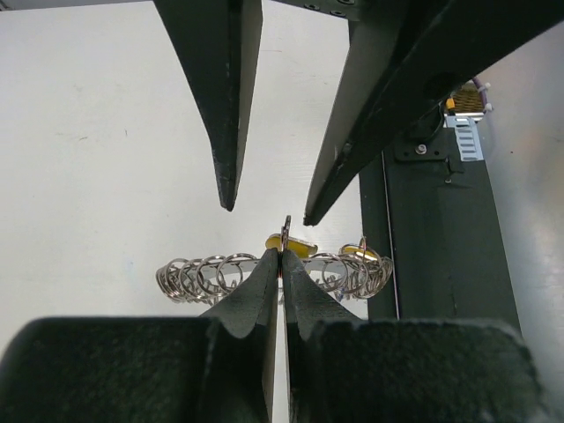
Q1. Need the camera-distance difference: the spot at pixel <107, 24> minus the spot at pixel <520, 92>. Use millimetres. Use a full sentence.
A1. The distance from the camera to the spot at pixel <107, 24> exceeds that to the spot at pixel <520, 92> by 128 mm.

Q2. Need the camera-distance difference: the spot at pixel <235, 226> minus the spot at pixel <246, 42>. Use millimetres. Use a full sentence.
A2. The distance from the camera to the spot at pixel <235, 226> exceeds that to the spot at pixel <246, 42> by 368 mm.

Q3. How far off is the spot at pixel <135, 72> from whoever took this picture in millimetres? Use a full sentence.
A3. The spot at pixel <135, 72> sits 570 mm from the camera.

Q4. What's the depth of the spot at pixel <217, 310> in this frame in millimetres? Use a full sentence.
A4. Relative to the camera, the spot at pixel <217, 310> sits at a depth of 82 mm.

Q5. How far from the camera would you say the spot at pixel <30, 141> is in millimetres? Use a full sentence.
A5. In camera coordinates, the spot at pixel <30, 141> has a depth of 537 mm.

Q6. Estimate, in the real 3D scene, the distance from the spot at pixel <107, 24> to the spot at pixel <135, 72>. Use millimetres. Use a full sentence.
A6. distance from the spot at pixel <107, 24> to the spot at pixel <135, 72> is roughly 139 mm

